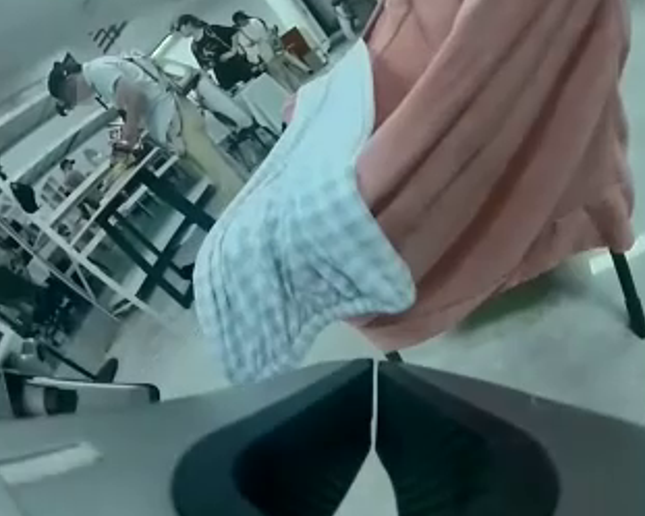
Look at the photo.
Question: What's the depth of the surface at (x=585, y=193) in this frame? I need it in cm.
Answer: approximately 26.7 centimetres

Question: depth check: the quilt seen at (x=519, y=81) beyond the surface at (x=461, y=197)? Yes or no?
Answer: no

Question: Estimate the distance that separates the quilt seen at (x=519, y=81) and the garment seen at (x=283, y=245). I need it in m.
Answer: approximately 0.237 metres

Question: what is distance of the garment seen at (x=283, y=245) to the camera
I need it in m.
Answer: approximately 0.291 metres

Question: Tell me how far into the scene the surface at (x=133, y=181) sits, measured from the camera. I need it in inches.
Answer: approximately 60.4 inches

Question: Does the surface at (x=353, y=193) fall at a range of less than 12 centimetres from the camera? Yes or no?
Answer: no

